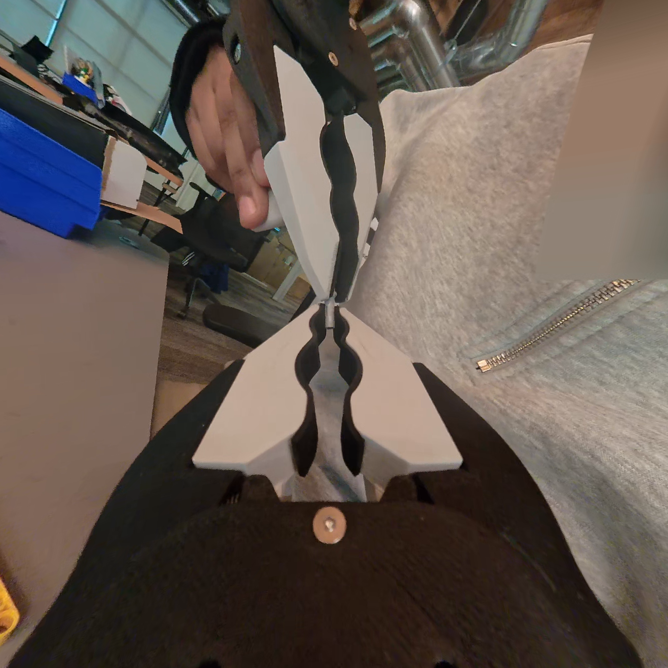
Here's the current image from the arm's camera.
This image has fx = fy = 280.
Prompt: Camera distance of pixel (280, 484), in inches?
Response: 2.8 in

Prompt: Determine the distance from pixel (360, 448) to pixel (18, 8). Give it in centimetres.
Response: 749.0 cm

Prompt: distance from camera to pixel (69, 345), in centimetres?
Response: 22.1 cm

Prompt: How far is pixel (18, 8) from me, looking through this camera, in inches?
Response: 155.5 in

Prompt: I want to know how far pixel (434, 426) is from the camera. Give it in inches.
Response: 2.9 in

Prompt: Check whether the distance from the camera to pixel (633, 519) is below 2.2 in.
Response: no

